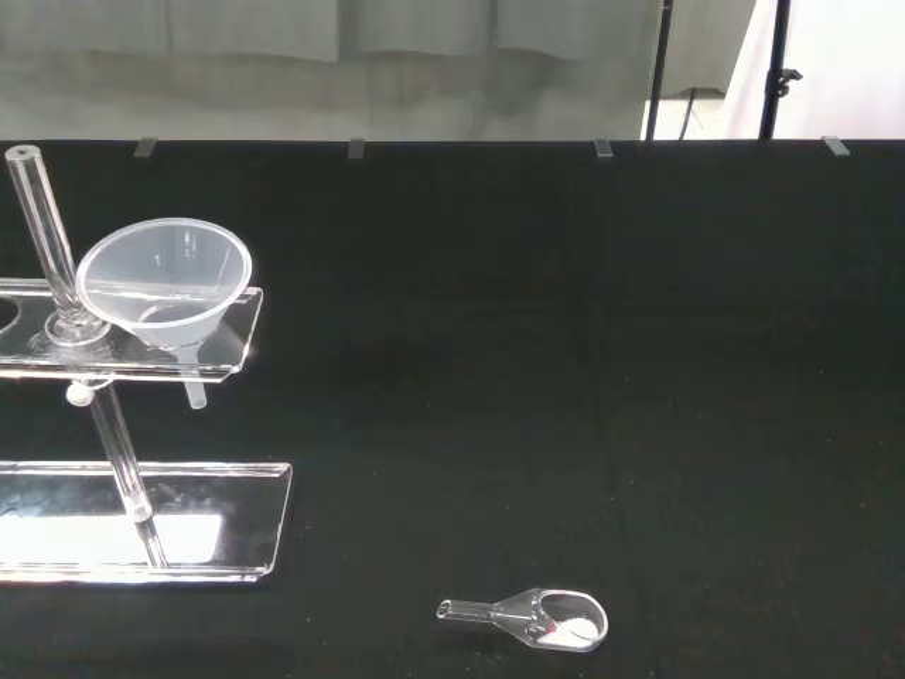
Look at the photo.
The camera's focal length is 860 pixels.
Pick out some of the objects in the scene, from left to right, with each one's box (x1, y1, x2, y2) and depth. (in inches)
1. clear acrylic funnel stand: [0, 146, 291, 584]; 18.9 in
2. clear plastic funnel: [76, 218, 252, 364]; 19.1 in
3. clear plastic scoop: [436, 588, 608, 652]; 21.3 in
4. black tripod stand: [759, 0, 803, 140]; 49.0 in

